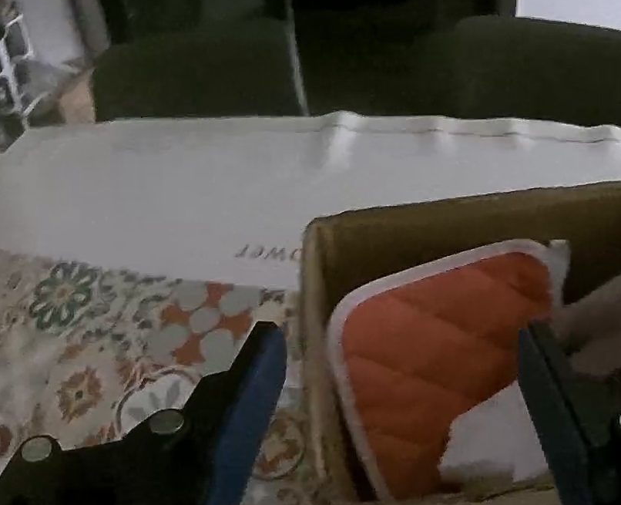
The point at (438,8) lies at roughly 1.36 metres from the camera.
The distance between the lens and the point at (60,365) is 0.40 metres.
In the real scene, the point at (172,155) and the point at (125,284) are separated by 0.23 metres, point to point.
